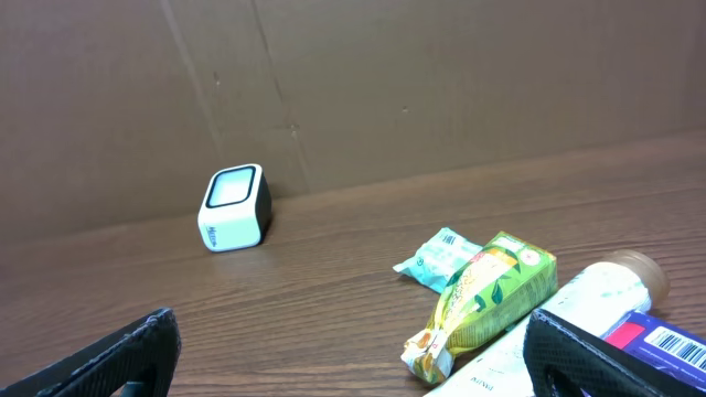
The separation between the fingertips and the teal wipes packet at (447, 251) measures 30.1 cm.
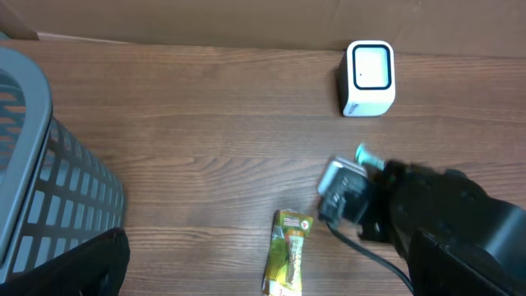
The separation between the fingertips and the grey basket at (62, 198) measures 25.7 cm.
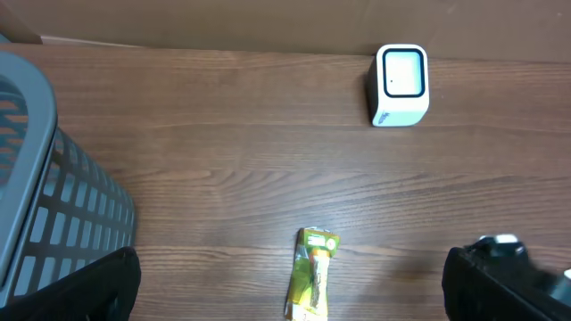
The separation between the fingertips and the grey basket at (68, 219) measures 25.7 cm.
